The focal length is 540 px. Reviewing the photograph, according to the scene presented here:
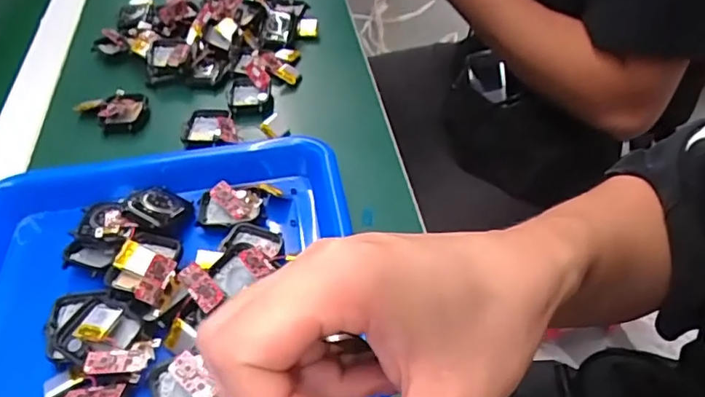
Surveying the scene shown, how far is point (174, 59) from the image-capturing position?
0.51 m

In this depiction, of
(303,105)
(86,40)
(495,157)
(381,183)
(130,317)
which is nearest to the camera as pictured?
(130,317)

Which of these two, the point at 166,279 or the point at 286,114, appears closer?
the point at 166,279

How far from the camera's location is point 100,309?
1.028 feet

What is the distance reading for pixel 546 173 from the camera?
65.1 centimetres

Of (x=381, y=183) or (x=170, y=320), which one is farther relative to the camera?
(x=381, y=183)

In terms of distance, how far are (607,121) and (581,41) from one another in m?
0.08

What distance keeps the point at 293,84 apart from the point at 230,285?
24.1 centimetres

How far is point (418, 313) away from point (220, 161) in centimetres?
28.6

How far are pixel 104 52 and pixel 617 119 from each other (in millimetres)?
508

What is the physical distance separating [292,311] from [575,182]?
58.7 cm

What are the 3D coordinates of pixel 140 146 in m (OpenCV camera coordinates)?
(-0.184, -0.044, 0.479)

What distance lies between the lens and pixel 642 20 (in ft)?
1.57

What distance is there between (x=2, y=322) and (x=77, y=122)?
20.6 centimetres

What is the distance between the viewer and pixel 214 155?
1.341 ft

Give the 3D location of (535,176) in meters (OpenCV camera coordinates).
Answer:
(0.223, -0.026, 0.651)

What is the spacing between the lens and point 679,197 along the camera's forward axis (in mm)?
301

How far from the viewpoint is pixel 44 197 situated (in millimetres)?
396

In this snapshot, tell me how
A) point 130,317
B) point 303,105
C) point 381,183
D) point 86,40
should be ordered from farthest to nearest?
1. point 86,40
2. point 303,105
3. point 381,183
4. point 130,317

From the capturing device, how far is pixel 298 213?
401 mm

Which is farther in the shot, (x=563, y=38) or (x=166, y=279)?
(x=563, y=38)

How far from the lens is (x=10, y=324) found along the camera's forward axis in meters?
0.34

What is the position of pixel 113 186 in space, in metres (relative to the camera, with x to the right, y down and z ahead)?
(-0.177, -0.008, 0.409)
